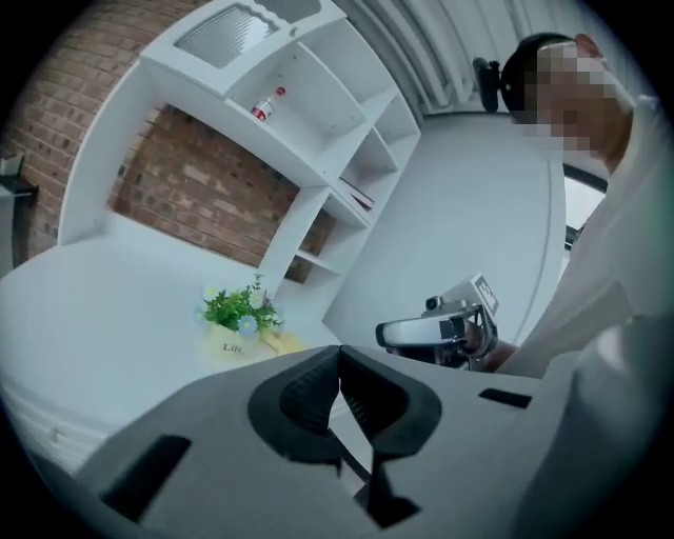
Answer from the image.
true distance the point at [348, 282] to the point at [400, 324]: 97.4 centimeters
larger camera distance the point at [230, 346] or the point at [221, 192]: the point at [221, 192]
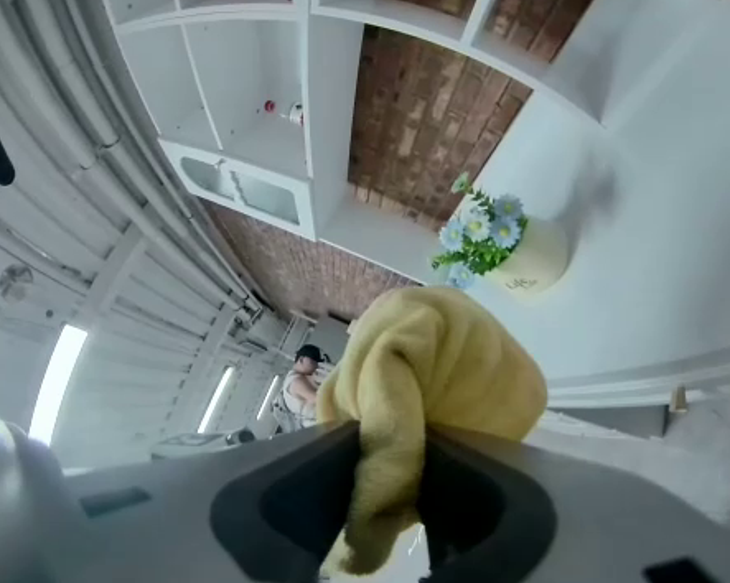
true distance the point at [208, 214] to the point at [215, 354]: 224.5 centimeters
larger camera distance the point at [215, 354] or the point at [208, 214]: the point at [215, 354]
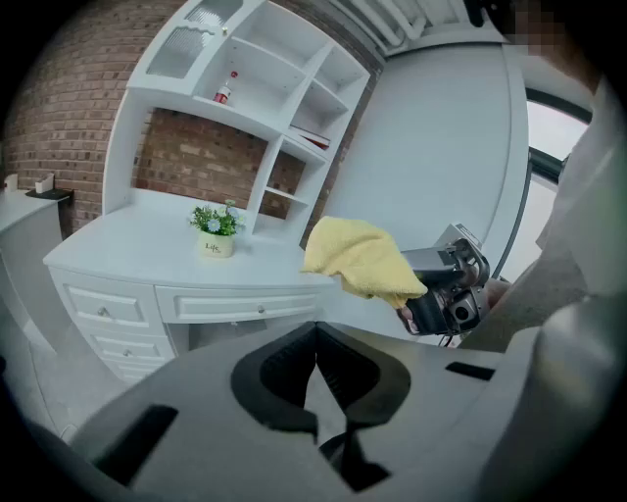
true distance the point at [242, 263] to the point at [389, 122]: 125.4 centimeters
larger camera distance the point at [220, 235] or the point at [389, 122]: the point at [389, 122]
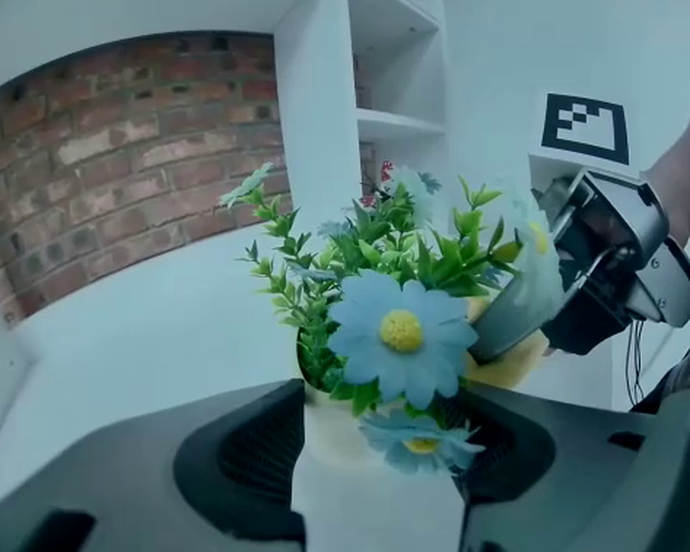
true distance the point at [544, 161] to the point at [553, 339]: 12.1 centimeters
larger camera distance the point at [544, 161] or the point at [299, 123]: the point at [299, 123]
